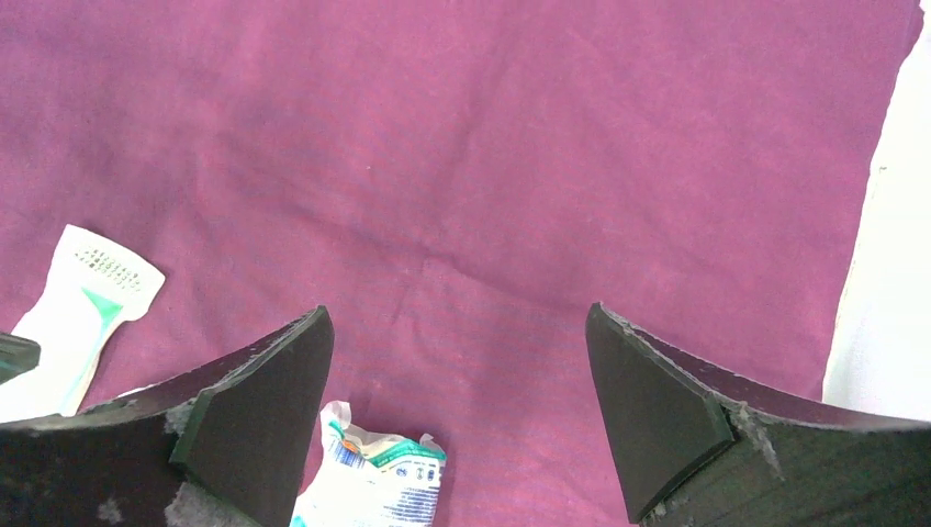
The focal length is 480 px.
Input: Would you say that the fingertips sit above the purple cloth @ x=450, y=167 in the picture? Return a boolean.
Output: False
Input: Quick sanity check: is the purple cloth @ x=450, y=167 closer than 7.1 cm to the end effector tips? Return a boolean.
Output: False
